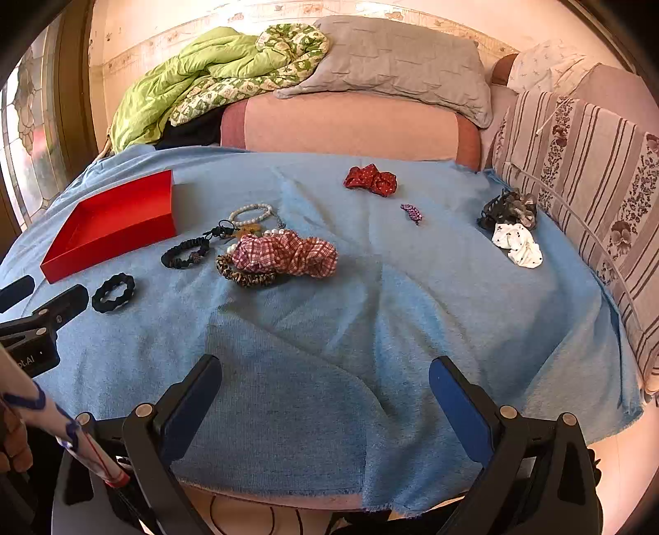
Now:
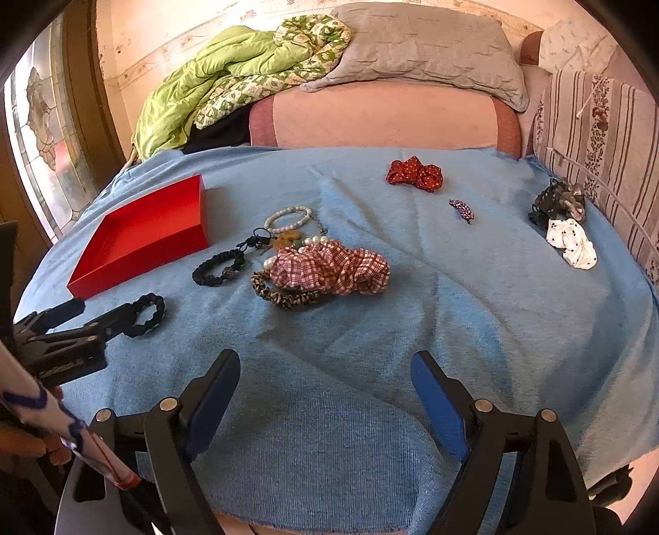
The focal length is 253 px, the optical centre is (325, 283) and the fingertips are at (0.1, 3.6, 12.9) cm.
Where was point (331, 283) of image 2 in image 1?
[285, 264]
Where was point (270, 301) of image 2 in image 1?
[232, 279]
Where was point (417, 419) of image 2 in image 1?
[360, 379]
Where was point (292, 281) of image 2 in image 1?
[252, 260]
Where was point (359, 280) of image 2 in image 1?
[310, 262]
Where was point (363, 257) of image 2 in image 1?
[315, 243]
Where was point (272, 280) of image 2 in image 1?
[233, 263]
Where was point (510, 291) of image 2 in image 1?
[452, 281]
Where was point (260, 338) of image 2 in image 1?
[221, 309]
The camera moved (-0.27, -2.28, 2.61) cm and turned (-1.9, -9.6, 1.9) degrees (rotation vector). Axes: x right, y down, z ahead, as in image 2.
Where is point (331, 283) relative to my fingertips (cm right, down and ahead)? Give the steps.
Match in image 1: (285, 264)
Lens distortion: small
With the camera's turn undone = (285, 264) rotated by (1.9, 9.6, -1.9) degrees = (327, 256)
Disparity in y = 256 − 283 = -27 px
Pixels from centre = 256 − 283 = -27 px
Depth = (focal length × move down − pixels from centre × move ahead) / disparity = (253 × (-2.28) − (-27) × 2.61) / (-27) = (-576.84 − (-70.47)) / (-27) = -506.37 / (-27) = 18.8 cm
Right of the camera = (x − centre x) × depth / focal length = (331 − 325) × 18.8 / 253 = 0.4 cm
Down from the camera = (y − centre y) × depth / focal length = (283 − 283) × 18.8 / 253 = 0.0 cm
Offset = (right, down, depth) − fingertips = (0.4, 0.0, 18.8) − (0.1, 3.6, 12.9) = (0.3, -3.6, 5.9) cm
Between the fingers? no
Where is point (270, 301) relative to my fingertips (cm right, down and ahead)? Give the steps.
Match in image 1: (232, 279)
Lens distortion: small
With the camera's turn undone = (232, 279) rotated by (1.9, 9.6, -1.9) degrees = (277, 273)
Disparity in y = 273 − 301 = -28 px
Pixels from centre = 273 − 283 = -10 px
Depth = (focal length × move down − pixels from centre × move ahead) / disparity = (253 × (-2.28) − (-10) × 2.61) / (-28) = (-576.84 − (-26.1)) / (-28) = -550.74 / (-28) = 19.7 cm
Right of the camera = (x − centre x) × depth / focal length = (270 − 325) × 19.7 / 253 = -4.3 cm
Down from the camera = (y − centre y) × depth / focal length = (301 − 283) × 19.7 / 253 = 1.4 cm
Offset = (right, down, depth) − fingertips = (-4.3, 1.4, 19.7) − (0.1, 3.6, 12.9) = (-4.4, -2.2, 6.8) cm
Between the fingers? no
